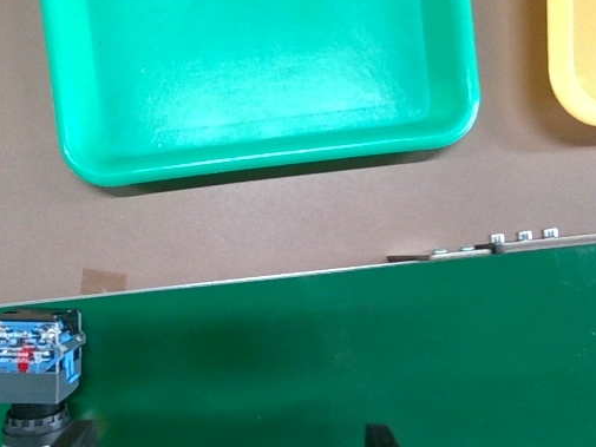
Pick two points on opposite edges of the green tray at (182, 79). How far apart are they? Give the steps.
True span ≈ 25.4 cm
Edges: (52, 84), (477, 84)
Span in pixels = 477 - 52 = 425 px
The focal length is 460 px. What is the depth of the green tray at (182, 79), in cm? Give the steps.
Distance from the camera = focal length × true span / span in pixels = 460 × 25.4 / 425 = 27.5 cm
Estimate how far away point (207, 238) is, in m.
0.299
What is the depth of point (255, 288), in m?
0.229
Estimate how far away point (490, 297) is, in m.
0.230
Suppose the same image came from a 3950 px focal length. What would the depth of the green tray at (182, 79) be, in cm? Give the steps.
Distance from the camera = focal length × true span / span in pixels = 3950 × 25.4 / 425 = 236.1 cm
